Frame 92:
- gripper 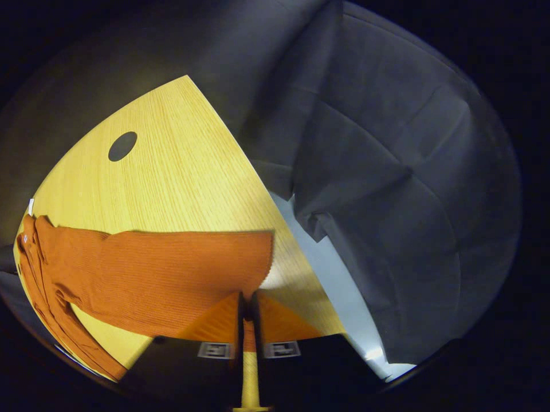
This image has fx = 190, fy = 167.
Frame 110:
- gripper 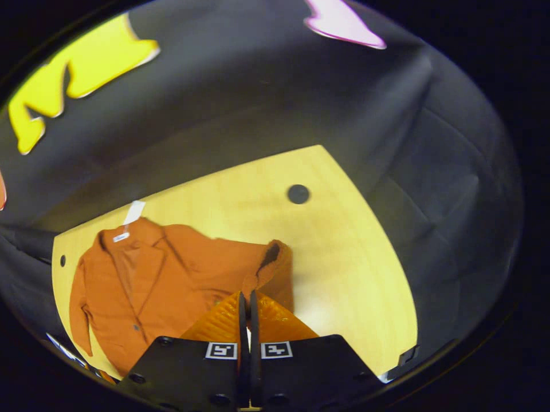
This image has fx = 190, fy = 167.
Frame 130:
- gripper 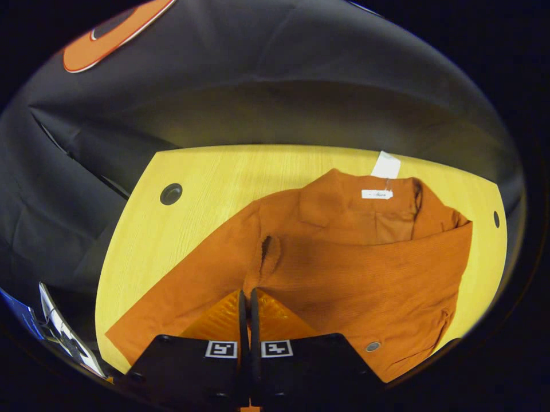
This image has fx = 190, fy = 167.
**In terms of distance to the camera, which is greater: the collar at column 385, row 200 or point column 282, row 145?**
As for the collar at column 385, row 200 and point column 282, row 145, the farther away is point column 282, row 145.

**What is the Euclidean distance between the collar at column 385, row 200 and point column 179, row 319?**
The real-world distance between the collar at column 385, row 200 and point column 179, row 319 is approximately 0.395 m.

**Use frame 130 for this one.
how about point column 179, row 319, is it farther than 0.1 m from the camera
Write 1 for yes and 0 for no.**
1

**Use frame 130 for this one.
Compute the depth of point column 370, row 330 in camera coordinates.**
Point column 370, row 330 lies at roughly 0.158 m from the camera.

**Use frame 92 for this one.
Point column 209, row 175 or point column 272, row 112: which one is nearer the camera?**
Weighing point column 209, row 175 against point column 272, row 112 for camera distance, the nearer is point column 209, row 175.

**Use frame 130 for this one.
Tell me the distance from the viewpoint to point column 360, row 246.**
The z-distance from the camera to point column 360, row 246 is 0.233 m.

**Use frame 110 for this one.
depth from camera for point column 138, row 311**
The distance from the camera to point column 138, row 311 is 0.231 m.

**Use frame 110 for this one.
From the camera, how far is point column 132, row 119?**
The estimated depth of point column 132, row 119 from the camera is 0.199 m.

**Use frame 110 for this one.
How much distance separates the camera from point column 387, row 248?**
Point column 387, row 248 sits 0.337 m from the camera.

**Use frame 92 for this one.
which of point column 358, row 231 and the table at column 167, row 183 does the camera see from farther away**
For point column 358, row 231 versus the table at column 167, row 183, the deeper object is point column 358, row 231.

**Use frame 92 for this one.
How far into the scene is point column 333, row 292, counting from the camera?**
From the look of it, point column 333, row 292 is 0.906 m from the camera.

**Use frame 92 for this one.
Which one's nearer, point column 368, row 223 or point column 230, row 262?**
Looking at point column 368, row 223 and point column 230, row 262, the camera sits closer to point column 230, row 262.

